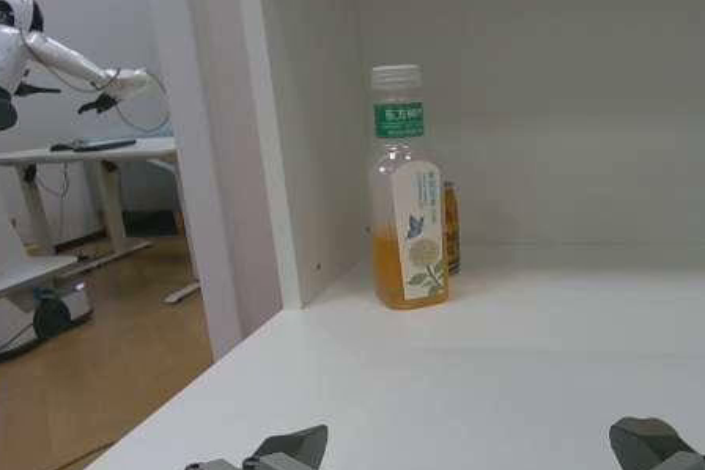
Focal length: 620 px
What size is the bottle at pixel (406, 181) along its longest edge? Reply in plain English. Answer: Estimated 0.200 metres.
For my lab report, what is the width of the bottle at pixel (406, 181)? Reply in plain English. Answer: It measures about 0.060 metres.
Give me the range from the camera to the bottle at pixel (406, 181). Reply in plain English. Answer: Around 0.510 metres.
